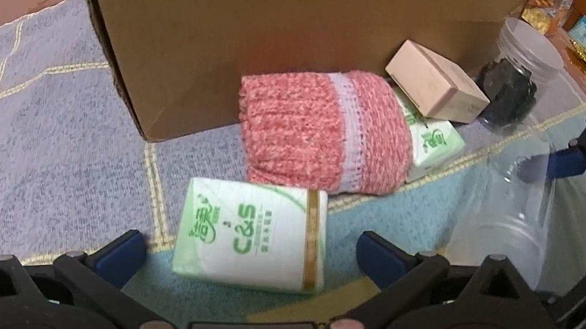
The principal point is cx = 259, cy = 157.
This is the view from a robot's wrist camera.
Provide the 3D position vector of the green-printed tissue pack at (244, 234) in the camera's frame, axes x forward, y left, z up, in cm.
[13.3, 0.3, -3.2]
